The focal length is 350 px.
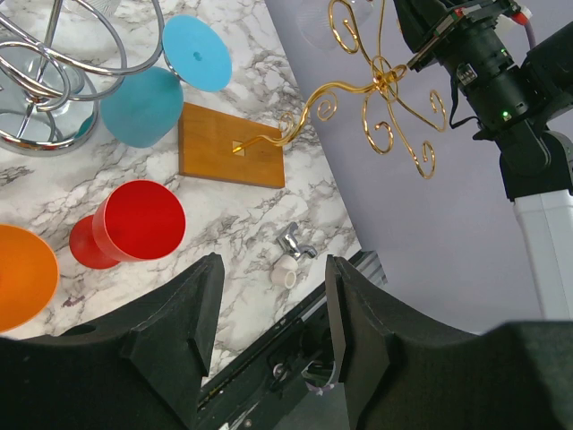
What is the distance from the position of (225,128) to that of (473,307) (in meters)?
0.643

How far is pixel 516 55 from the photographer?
1.798ft

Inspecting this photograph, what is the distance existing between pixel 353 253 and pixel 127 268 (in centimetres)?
51.5

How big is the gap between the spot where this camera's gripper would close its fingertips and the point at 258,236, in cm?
51.0

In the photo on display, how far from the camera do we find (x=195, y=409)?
0.113 meters

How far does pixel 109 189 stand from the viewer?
49.1 centimetres

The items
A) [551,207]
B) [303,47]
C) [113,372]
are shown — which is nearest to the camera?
[113,372]

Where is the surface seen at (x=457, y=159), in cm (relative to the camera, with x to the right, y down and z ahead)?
(32.4, -11.6, 67.1)

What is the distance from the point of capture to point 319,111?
2.630ft

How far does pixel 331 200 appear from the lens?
0.818 metres

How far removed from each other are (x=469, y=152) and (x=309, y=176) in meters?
0.320

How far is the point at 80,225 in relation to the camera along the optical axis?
1.490 ft

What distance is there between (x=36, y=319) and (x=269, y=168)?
42.9 cm

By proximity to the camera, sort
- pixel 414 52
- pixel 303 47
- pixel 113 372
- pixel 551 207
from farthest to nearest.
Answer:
pixel 303 47 > pixel 414 52 > pixel 551 207 > pixel 113 372

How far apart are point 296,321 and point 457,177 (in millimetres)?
422

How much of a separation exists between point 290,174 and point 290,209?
0.075 m

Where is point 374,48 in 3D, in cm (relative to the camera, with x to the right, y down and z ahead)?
(16.9, -33.9, 69.4)

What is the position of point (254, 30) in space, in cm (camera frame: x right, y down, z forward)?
(-7.3, -39.6, 73.4)

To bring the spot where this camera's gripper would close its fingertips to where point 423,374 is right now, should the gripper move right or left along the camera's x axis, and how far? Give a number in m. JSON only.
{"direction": "right", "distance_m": 0.026}

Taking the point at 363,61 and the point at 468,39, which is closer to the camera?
the point at 468,39

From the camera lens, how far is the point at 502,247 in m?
0.677

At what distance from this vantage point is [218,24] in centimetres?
67.0

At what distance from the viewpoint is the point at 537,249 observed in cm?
37.4

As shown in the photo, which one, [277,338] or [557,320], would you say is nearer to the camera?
[557,320]

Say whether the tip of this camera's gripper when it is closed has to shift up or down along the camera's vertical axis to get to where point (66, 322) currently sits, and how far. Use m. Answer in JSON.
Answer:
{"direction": "down", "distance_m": 0.109}

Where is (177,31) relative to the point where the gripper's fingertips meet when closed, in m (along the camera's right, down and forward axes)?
(-0.098, -0.195, 0.177)
